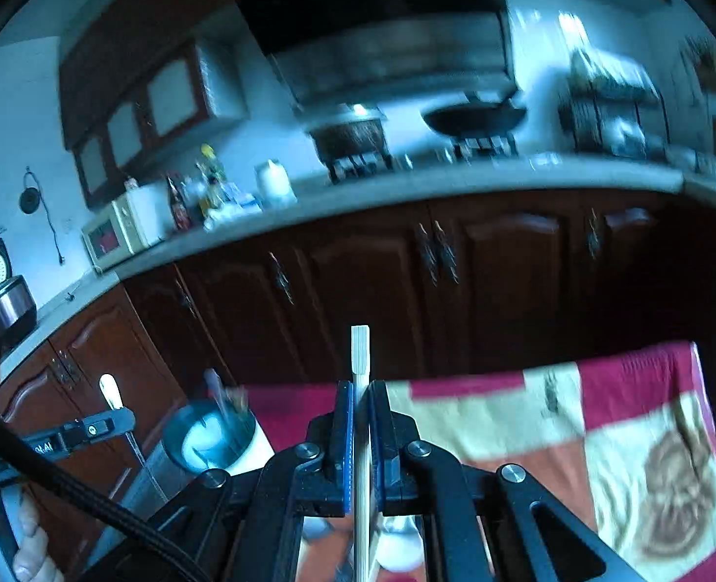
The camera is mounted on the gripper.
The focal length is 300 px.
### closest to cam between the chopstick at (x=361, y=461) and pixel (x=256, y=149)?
chopstick at (x=361, y=461)

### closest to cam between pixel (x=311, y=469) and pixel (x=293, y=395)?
pixel (x=311, y=469)

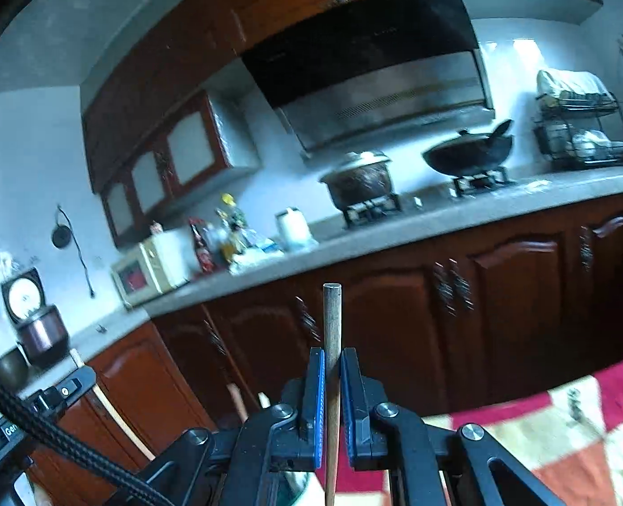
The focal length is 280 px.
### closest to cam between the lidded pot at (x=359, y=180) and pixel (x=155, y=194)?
lidded pot at (x=359, y=180)

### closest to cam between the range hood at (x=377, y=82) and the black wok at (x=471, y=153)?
black wok

